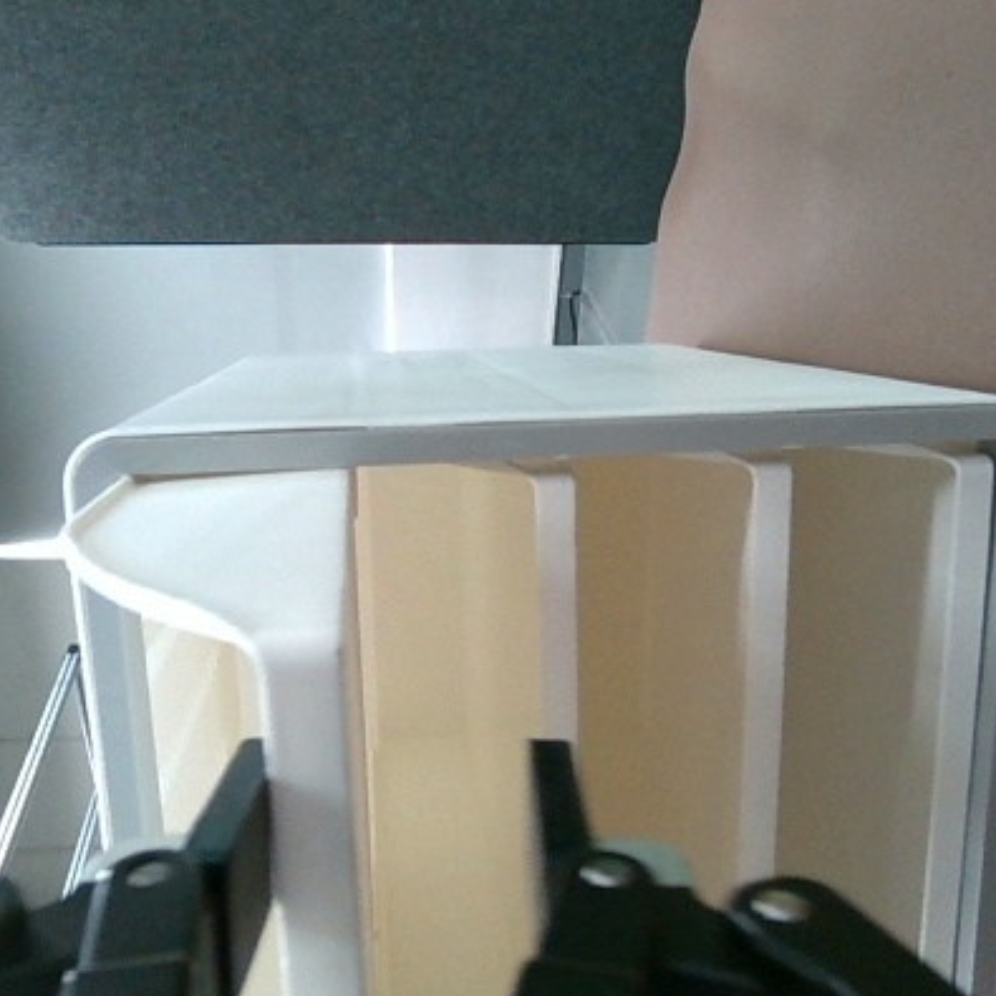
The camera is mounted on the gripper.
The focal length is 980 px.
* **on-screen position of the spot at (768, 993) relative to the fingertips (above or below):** below
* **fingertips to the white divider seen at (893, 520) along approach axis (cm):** 16.1
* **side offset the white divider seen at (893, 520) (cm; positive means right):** +15.1
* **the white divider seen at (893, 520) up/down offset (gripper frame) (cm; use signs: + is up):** +2.7
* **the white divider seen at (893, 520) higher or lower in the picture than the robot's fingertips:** higher
